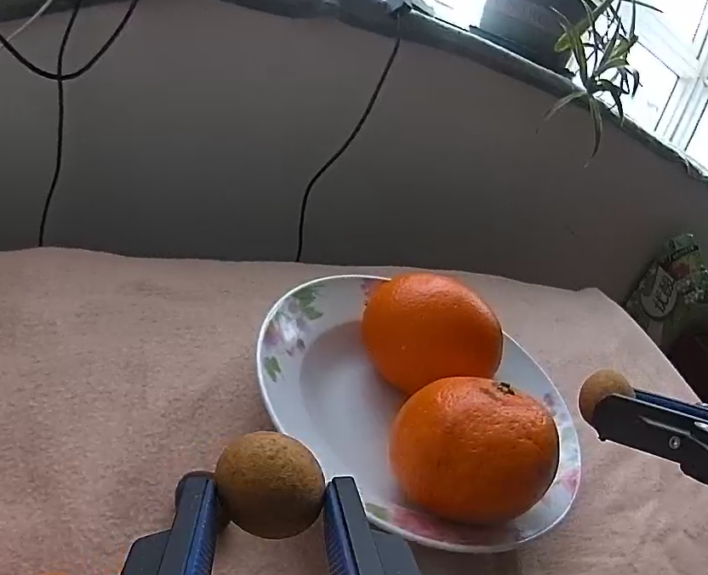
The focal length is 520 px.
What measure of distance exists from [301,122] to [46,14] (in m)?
0.237

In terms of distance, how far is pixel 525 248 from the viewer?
0.686 meters

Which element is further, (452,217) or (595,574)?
(452,217)

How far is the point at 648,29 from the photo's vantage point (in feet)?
5.087

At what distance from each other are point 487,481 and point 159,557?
0.135 m

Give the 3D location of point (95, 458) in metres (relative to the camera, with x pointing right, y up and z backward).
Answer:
(-0.104, -0.068, -0.185)

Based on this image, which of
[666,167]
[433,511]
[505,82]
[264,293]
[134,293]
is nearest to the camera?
[433,511]

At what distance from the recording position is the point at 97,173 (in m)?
0.394

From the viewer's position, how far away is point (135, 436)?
0.201 m

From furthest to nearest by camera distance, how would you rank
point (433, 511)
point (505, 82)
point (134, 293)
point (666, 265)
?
1. point (666, 265)
2. point (505, 82)
3. point (134, 293)
4. point (433, 511)

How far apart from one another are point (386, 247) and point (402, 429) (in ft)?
1.257

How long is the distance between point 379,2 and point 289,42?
3.63 inches

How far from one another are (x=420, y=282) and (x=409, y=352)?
38 mm

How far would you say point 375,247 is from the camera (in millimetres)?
571

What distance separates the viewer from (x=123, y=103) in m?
0.372

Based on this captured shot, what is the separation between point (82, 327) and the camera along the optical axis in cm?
24.0

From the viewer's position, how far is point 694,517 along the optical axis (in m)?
0.289

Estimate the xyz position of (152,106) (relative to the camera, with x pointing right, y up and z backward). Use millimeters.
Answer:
(-156, 151, -385)

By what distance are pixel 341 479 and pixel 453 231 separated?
0.522 m

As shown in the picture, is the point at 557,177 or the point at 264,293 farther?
the point at 557,177

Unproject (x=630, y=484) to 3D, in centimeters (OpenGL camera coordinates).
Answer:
(18.9, -12.1, -29.5)

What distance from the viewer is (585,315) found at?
19.08 inches

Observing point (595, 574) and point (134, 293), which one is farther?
point (134, 293)
